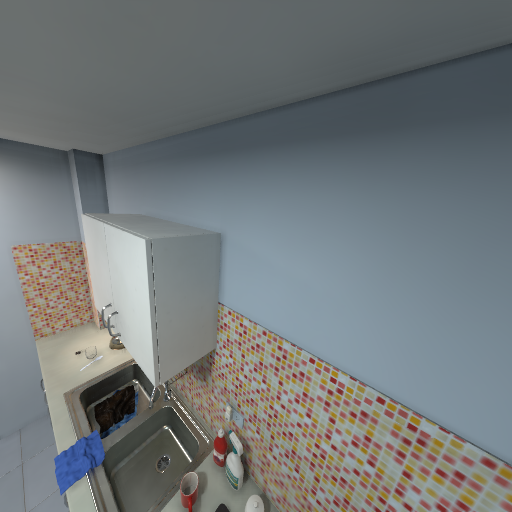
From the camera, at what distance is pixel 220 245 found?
33.68 inches

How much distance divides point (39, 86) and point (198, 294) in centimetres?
84.5

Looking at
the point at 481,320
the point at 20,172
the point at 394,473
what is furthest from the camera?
the point at 20,172

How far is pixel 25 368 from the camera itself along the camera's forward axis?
1705 millimetres

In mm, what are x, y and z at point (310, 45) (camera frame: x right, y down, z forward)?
(102, -396, 357)

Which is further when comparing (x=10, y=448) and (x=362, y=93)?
(x=10, y=448)

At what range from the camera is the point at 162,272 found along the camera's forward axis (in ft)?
2.172

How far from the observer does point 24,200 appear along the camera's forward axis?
1.485 meters

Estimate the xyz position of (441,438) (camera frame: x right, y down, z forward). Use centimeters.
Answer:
(44.5, 43.8, 45.5)

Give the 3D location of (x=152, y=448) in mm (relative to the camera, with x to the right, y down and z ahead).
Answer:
(-648, 1204, 1187)

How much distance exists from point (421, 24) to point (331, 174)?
0.269 m

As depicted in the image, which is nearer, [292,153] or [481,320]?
[481,320]

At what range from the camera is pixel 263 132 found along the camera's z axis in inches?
24.89

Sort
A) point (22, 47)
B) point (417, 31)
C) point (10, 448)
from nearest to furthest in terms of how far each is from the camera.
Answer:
point (417, 31)
point (22, 47)
point (10, 448)

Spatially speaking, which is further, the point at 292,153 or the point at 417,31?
the point at 292,153

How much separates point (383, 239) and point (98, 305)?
150.8 cm

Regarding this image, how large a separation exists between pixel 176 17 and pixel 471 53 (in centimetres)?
52.8

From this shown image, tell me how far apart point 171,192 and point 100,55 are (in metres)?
0.627

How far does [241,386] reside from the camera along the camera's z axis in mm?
910

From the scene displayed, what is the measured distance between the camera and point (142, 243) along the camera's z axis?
2.001 ft

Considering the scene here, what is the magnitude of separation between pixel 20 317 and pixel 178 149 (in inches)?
80.32

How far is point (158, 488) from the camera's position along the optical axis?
1027mm

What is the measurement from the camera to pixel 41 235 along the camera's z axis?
159.7 centimetres
